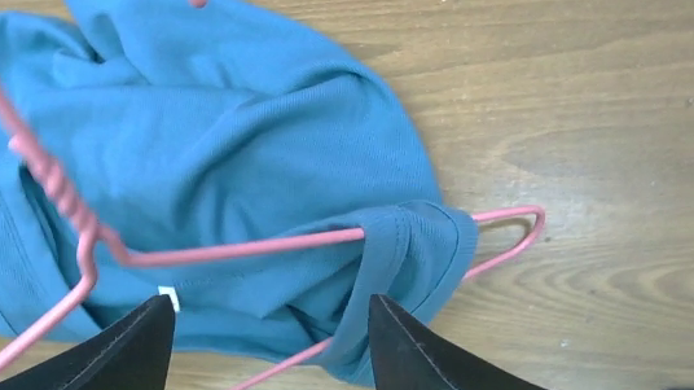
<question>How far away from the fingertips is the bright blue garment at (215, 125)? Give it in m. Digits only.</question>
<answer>0.165</answer>
